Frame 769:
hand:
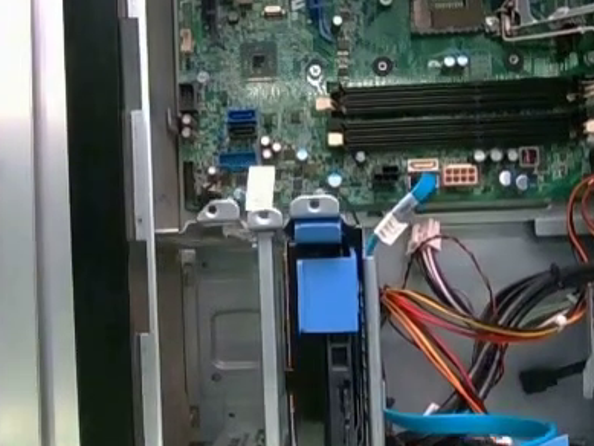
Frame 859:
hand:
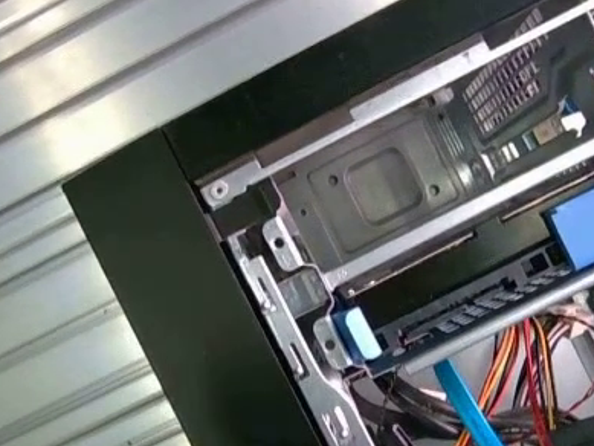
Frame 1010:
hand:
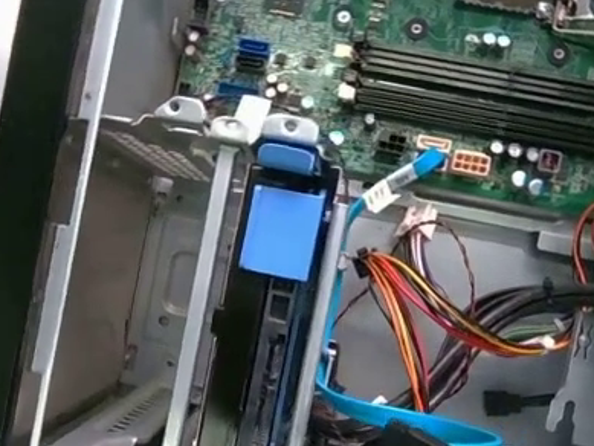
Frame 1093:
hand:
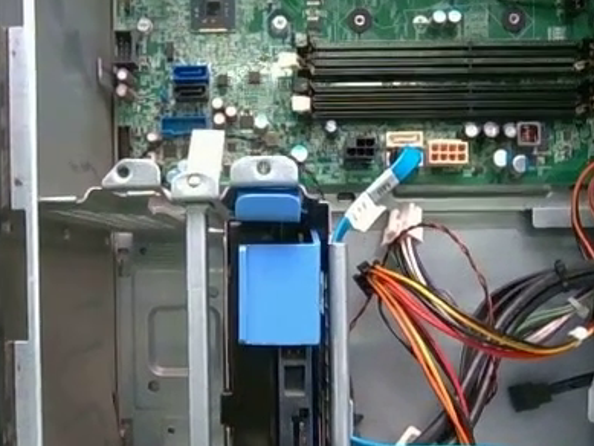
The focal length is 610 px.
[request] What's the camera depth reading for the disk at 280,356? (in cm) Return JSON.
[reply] {"answer_cm": 15.9}
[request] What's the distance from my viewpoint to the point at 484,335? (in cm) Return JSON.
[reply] {"answer_cm": 23.2}
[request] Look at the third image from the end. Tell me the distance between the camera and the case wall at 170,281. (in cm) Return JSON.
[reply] {"answer_cm": 18.0}
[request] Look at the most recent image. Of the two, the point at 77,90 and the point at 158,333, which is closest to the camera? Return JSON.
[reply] {"answer": "point at 77,90"}
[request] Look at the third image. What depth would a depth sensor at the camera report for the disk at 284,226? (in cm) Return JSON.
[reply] {"answer_cm": 18.5}
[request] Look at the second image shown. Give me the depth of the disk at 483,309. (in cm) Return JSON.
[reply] {"answer_cm": 19.9}
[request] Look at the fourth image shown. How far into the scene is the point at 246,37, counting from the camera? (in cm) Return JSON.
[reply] {"answer_cm": 30.4}
